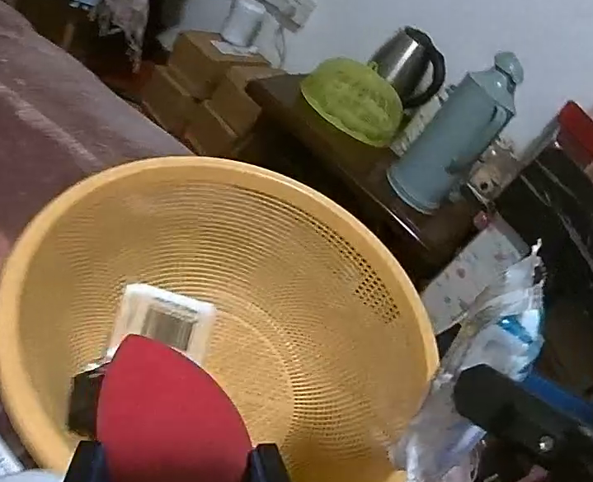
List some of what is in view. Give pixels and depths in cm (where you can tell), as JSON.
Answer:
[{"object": "yellow mesh basket", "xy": [351, 275]}, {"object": "red teardrop sponge", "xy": [174, 444], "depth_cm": 10.7}]

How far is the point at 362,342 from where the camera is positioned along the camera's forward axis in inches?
14.89

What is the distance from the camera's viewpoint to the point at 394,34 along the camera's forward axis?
136.7 centimetres

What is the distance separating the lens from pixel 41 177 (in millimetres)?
415

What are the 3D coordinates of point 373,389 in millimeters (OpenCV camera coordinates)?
(58, 104, 355)

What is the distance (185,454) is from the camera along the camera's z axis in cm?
10.7

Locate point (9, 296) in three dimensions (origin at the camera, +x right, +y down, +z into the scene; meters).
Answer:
(-0.155, 0.027, 0.244)

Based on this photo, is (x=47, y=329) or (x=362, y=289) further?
(x=362, y=289)

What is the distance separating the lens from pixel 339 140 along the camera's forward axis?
3.465 ft

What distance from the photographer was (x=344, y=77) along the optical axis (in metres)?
1.12

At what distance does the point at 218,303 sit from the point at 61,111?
274 millimetres

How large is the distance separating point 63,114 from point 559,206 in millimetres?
744

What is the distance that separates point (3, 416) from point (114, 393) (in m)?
0.24

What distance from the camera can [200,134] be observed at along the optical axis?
1.51 metres

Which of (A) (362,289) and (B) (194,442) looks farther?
(A) (362,289)

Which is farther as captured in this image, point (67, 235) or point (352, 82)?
point (352, 82)

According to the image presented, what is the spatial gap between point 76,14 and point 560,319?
5.127 ft

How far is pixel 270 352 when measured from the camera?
40.6 cm
